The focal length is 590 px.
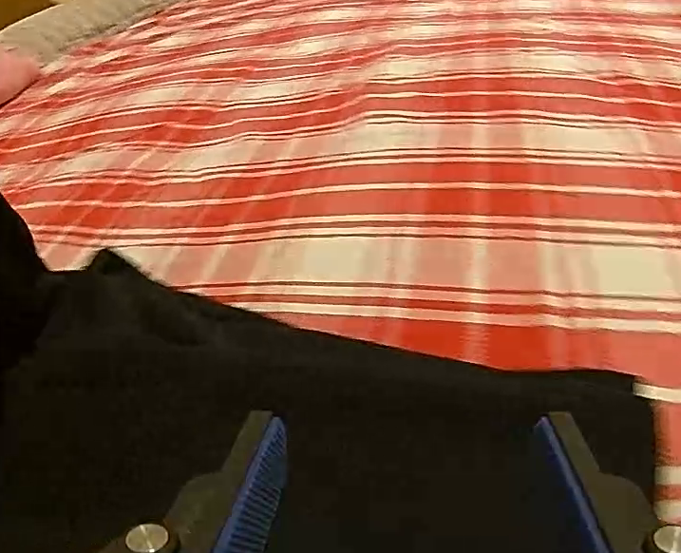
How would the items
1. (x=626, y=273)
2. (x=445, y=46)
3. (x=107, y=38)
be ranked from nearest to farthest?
(x=626, y=273) < (x=445, y=46) < (x=107, y=38)

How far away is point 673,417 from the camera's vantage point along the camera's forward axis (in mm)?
203

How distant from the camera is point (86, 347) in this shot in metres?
0.282

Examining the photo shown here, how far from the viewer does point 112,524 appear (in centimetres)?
21.1

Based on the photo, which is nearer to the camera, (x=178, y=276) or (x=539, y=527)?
(x=539, y=527)

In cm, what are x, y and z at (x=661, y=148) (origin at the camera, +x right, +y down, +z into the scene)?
(23.4, -9.5, 37.4)

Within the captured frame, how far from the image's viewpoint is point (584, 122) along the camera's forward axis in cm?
42.5

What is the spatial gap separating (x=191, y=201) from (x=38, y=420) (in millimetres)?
231

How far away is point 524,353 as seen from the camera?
25.0 centimetres

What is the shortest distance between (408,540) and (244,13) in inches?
43.62

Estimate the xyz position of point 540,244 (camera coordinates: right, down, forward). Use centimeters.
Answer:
(11.1, -1.8, 31.0)

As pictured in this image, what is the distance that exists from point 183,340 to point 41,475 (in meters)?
0.099

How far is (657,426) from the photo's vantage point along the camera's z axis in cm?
19.9

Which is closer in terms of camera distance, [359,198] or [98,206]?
[359,198]

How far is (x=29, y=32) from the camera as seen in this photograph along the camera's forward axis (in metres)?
1.130

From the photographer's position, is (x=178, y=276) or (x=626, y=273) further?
(x=178, y=276)

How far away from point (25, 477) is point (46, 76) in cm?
104.9

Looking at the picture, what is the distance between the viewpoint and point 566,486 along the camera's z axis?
3.53 inches

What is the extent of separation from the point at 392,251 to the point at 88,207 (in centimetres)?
29.6

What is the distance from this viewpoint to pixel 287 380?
9.63 inches

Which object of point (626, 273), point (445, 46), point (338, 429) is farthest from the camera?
point (445, 46)

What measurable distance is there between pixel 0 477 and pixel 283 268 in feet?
0.654

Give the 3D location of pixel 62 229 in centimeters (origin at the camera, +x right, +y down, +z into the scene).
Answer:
(-23.9, -3.9, 45.7)
